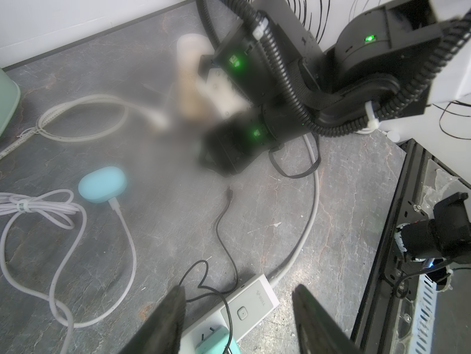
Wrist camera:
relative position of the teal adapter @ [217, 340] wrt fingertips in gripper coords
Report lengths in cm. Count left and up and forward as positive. [2.5, -17.6, 6.6]
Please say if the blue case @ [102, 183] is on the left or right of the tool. left
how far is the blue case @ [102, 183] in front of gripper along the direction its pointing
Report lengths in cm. 18.8
